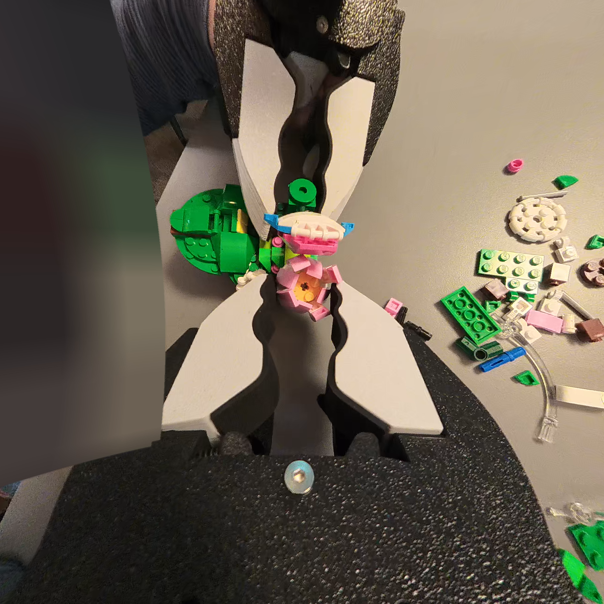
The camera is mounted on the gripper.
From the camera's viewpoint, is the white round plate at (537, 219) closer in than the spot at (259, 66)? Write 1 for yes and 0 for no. 0
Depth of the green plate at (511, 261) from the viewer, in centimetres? 15.1 centimetres.
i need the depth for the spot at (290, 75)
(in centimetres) 12.6 centimetres.
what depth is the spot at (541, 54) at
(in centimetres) 17.6 centimetres.
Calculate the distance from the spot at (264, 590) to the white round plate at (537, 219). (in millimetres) 212 millimetres.
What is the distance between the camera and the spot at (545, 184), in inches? 6.2 inches.
